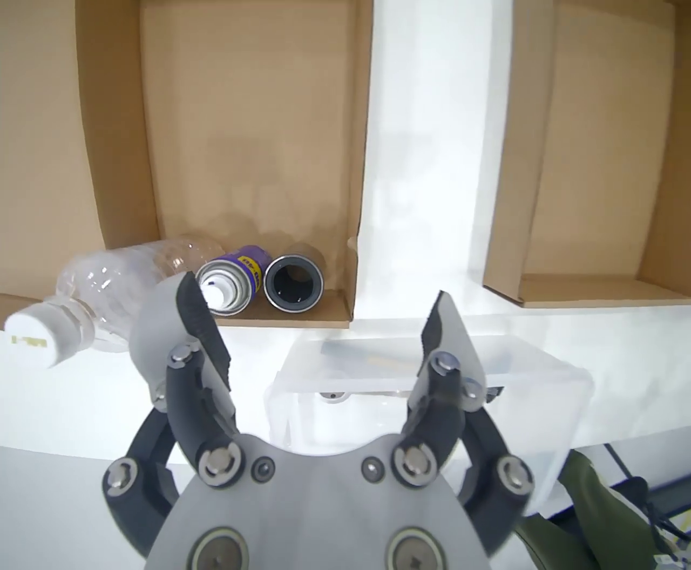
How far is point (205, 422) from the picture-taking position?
71 mm

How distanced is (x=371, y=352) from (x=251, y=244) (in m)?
0.181

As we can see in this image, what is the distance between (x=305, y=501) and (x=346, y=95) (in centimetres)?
28.7

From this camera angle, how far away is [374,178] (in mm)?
258

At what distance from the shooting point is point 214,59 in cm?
22.3

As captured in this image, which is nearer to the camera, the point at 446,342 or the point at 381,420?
the point at 446,342

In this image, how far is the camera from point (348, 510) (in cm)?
5.3

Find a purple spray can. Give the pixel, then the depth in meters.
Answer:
[233,280], 0.185 meters

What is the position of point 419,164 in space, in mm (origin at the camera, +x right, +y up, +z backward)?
(92, 123, -254)

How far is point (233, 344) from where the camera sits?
31.6 centimetres

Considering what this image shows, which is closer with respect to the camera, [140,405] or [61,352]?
[61,352]

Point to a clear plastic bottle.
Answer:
[114, 287]

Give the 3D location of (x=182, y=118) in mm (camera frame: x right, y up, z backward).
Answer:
(-139, 163, -239)

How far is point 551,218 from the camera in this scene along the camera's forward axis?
266 mm

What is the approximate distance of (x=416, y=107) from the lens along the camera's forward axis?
0.238 m

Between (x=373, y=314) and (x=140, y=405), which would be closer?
(x=373, y=314)

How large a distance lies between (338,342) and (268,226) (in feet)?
0.510

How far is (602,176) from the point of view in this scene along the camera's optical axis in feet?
0.823

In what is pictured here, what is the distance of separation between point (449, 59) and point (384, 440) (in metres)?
0.313

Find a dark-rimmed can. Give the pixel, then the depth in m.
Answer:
(295,280), 0.239 m
